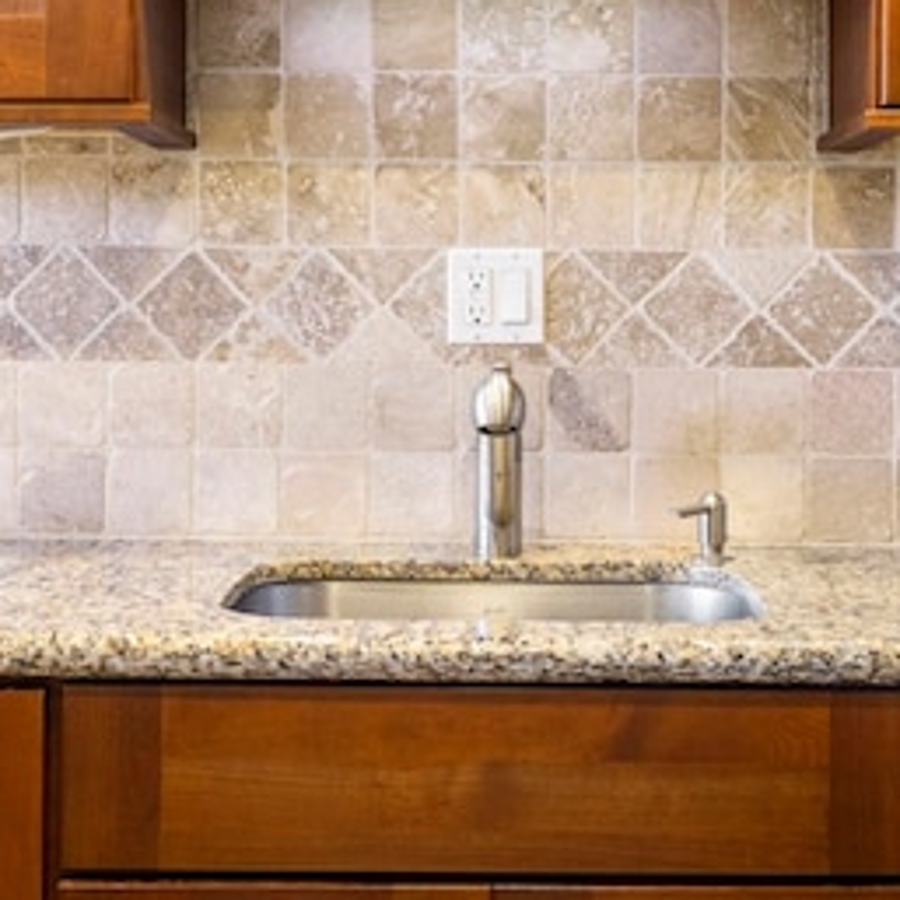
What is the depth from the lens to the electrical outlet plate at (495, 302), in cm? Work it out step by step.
Edge pixels: (445, 296), (544, 296)
Actual size across the line of sight ≈ 12.7 cm
Size in pixels = 544 - 445 = 99 px
Focal length ≈ 1650 px
Distance = focal length × actual size / size in pixels = 1650 × 12.7 / 99 = 211.7 cm
